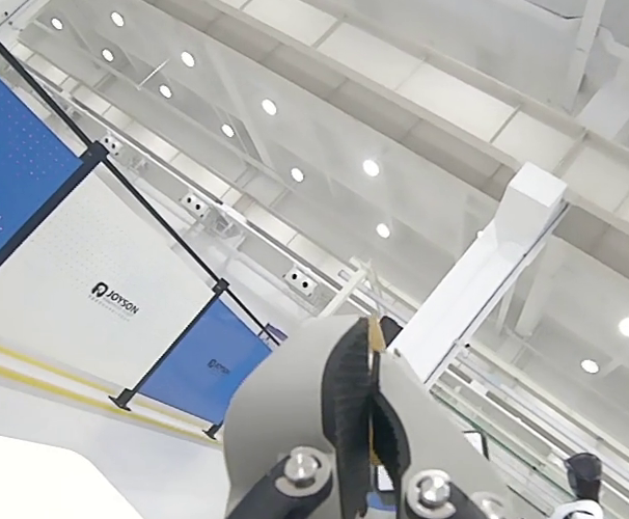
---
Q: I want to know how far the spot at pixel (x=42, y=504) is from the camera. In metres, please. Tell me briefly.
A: The depth is 0.52 metres.
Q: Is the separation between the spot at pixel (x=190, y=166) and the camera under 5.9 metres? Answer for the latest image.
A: No
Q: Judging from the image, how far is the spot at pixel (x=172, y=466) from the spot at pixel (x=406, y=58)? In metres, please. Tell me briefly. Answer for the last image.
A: Somewhere around 4.43 metres.
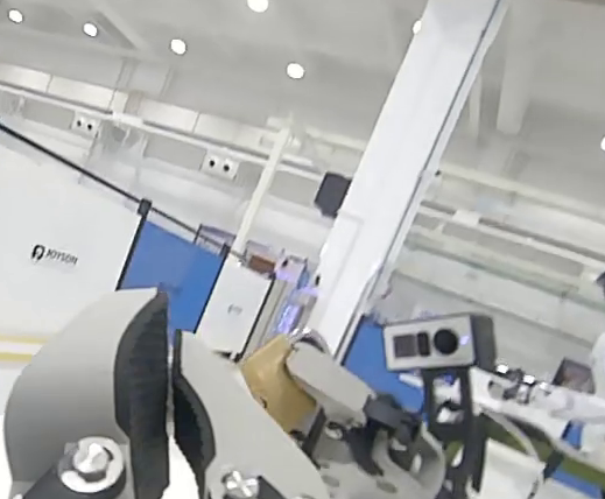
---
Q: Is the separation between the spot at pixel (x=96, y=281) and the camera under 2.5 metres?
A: No
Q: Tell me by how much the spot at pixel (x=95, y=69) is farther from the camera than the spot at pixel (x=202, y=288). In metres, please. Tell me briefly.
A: Estimated 2.99 metres.
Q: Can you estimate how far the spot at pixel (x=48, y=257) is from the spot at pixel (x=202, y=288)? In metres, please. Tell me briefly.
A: I'd say 1.96 metres.
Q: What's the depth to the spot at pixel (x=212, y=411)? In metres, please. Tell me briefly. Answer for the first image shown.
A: It's roughly 4.58 metres from the lens.
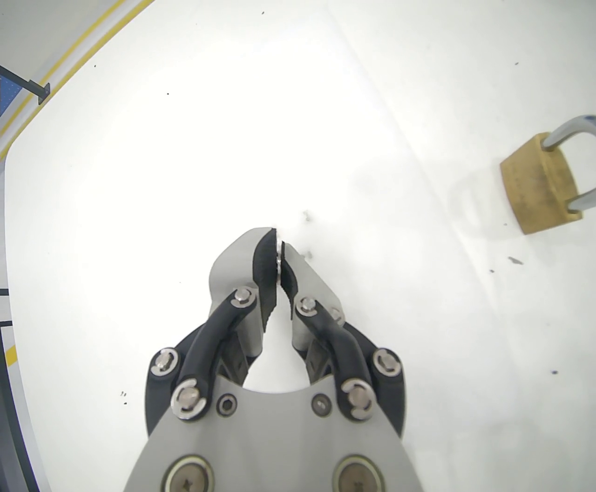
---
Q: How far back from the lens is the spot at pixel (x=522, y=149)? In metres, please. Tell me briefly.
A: Roughly 0.11 metres from the viewpoint.
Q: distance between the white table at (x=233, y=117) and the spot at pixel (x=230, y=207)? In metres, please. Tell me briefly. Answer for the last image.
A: approx 0.08 metres
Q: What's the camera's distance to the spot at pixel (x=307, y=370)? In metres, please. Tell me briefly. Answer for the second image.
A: Estimated at 0.29 metres.
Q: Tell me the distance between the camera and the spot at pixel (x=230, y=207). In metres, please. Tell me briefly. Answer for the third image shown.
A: It's about 0.17 metres away.
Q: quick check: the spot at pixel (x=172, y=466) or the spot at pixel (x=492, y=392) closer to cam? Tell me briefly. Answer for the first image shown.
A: The spot at pixel (x=172, y=466) is closest.
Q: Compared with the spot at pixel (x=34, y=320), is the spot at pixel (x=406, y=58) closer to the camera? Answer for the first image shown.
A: No
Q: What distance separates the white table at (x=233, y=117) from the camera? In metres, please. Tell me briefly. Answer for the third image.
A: About 0.18 metres.
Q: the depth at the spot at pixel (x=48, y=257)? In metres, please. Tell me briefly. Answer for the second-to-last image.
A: It's about 3.04 metres away.
